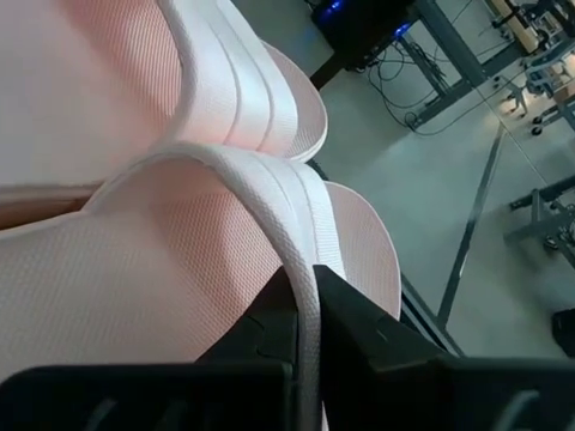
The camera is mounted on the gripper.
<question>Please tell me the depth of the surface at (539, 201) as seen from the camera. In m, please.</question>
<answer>About 3.44 m.</answer>
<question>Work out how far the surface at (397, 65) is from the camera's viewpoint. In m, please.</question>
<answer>About 2.90 m.</answer>
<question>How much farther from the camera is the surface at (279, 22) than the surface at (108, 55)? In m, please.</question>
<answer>About 2.15 m.</answer>
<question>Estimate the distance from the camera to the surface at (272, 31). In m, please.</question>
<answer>About 2.27 m.</answer>
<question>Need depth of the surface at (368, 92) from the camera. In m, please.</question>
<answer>About 2.82 m.</answer>
